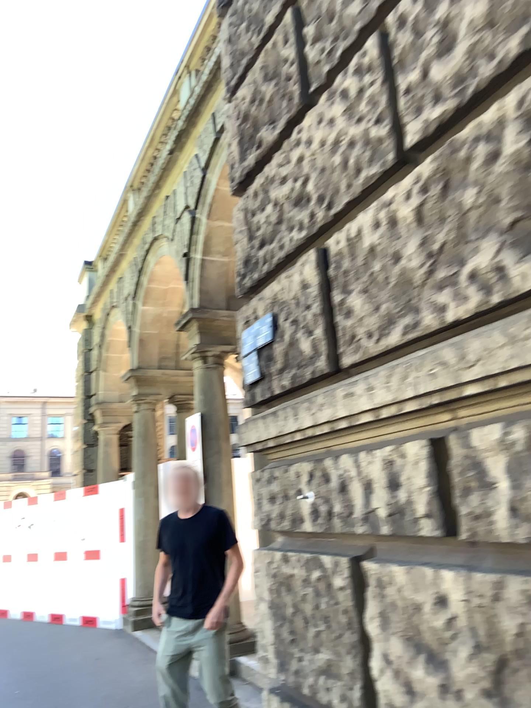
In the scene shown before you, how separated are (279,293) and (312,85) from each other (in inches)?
29.7

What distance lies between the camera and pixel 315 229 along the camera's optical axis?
207 centimetres

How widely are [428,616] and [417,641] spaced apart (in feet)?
0.28

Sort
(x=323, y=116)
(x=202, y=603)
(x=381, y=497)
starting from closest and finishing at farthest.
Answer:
(x=381, y=497)
(x=323, y=116)
(x=202, y=603)

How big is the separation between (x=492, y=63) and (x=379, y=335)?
0.73 metres

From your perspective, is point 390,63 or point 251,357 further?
point 251,357

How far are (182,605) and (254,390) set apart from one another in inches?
76.0

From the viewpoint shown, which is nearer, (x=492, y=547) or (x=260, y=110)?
(x=492, y=547)

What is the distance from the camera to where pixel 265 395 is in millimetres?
2301

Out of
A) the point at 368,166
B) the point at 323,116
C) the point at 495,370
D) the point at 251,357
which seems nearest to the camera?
the point at 495,370

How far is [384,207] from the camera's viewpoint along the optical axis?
66.9 inches

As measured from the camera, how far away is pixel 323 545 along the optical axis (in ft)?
6.35

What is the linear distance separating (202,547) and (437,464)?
2.44 meters

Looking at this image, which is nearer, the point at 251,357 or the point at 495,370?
the point at 495,370

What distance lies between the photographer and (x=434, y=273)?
150cm

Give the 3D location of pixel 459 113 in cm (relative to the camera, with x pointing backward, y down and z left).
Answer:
(-146, -59, -48)

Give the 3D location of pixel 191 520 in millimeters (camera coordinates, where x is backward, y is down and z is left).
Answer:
(-3641, 1035, 467)

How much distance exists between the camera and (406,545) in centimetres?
161

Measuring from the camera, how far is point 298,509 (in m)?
2.05

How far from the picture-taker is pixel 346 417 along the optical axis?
1.81 metres

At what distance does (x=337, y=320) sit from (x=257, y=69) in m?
1.32

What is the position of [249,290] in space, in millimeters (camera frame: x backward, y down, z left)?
(-2572, -268, 77)

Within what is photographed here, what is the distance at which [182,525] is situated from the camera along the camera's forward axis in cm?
368
